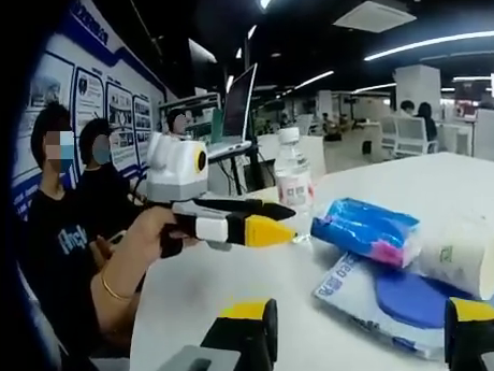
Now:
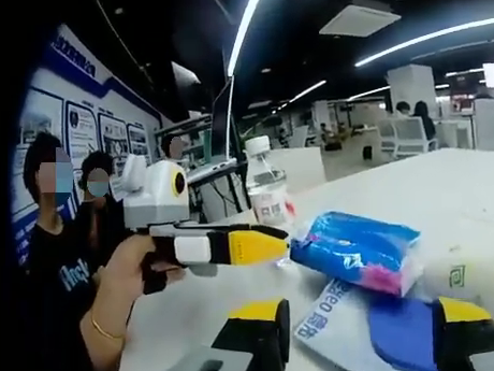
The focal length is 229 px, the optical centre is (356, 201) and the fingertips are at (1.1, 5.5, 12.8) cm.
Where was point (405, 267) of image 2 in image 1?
[406, 246]
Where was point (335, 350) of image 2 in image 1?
[348, 305]
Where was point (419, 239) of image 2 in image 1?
[418, 225]
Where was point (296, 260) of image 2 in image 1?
[316, 235]
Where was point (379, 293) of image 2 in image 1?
[384, 264]
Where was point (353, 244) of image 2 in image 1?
[365, 226]
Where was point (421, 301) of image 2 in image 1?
[418, 275]
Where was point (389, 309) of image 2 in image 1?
[392, 277]
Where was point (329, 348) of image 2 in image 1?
[343, 304]
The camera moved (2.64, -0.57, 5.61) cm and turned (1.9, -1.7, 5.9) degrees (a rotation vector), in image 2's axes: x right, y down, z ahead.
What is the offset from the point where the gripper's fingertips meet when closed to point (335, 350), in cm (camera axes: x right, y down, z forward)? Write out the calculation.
Same point in image 1: (348, 305)
Lens distortion: too large to triangulate
Depth by eye ≈ 15.0 cm
Right of the camera ≈ -1.6 cm
Down from the camera ≈ 11.6 cm
From the fingertips = (right, down, depth) - fingertips = (-1.6, 11.6, 15.0) - (1.1, 5.5, 12.8) = (-2.7, 6.1, 2.2) cm
Would the fingertips close on that exact spot? no
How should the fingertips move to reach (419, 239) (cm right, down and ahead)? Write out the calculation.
Same point in image 1: (418, 225)
Lens distortion: small
Corrected for the turn = (418, 225) rotated by (-1.9, 1.7, -5.9) degrees = (428, 226)
Disparity in y = 226 - 239 = -13 px
Pixels from centre = 226 - 201 = 25 px
Depth = (focal length × move down - pixels from centre × move ahead) / disparity = (229 × (-0.57) - 25 × 5.61) / (-13) = (-130.53 - 140.25) / (-13) = -270.78 / (-13) = 20.8 cm
Right of the camera ≈ 5.9 cm
Down from the camera ≈ 3.6 cm
From the fingertips = (right, down, depth) - fingertips = (5.9, 3.6, 20.8) - (1.1, 5.5, 12.8) = (4.8, -1.9, 8.0) cm
Would the fingertips close on that exact spot? no
